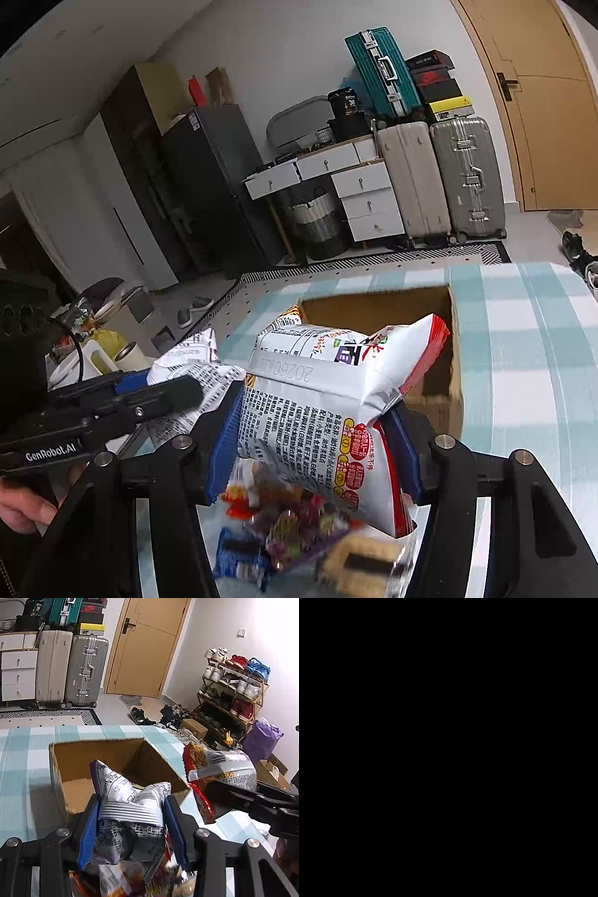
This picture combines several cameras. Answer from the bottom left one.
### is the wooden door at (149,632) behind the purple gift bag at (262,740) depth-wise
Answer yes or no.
Yes.

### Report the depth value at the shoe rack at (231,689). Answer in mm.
1646 mm.

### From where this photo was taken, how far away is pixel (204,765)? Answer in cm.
18.0 cm.

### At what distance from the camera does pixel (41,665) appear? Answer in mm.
1411 mm.

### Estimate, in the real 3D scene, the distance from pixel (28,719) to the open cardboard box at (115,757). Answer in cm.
157.0 cm.

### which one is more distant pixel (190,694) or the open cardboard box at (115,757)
Pixel (190,694).

